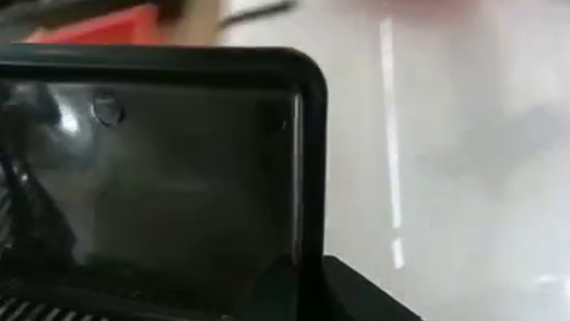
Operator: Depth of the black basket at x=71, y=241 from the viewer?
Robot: 179 mm
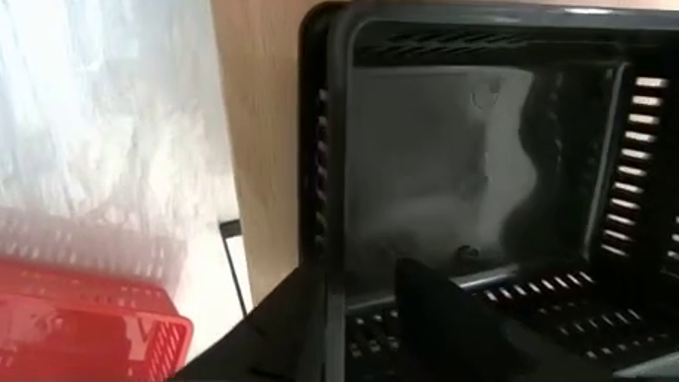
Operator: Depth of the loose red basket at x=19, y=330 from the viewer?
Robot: 297 mm
